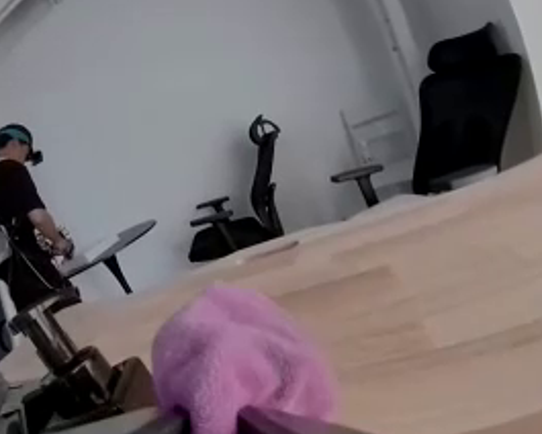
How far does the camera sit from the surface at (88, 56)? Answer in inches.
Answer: 78.6 in
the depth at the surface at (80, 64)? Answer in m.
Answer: 2.015 m
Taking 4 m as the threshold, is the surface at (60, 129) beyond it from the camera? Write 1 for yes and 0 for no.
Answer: 0
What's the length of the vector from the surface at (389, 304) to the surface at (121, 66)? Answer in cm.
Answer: 240.1 cm
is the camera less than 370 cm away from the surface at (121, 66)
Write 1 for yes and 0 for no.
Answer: 1
